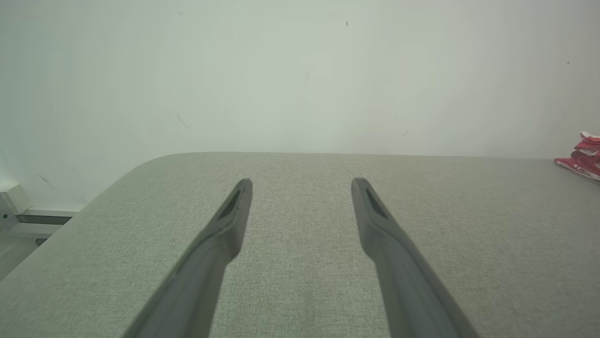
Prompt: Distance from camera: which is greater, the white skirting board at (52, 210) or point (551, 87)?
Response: The white skirting board at (52, 210)

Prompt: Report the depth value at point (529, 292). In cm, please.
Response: Approx. 22 centimetres

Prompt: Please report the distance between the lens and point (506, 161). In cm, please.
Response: Approx. 49 centimetres

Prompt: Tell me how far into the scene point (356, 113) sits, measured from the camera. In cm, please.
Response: Approx. 65 centimetres

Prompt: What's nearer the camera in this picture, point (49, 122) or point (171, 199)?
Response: Point (171, 199)

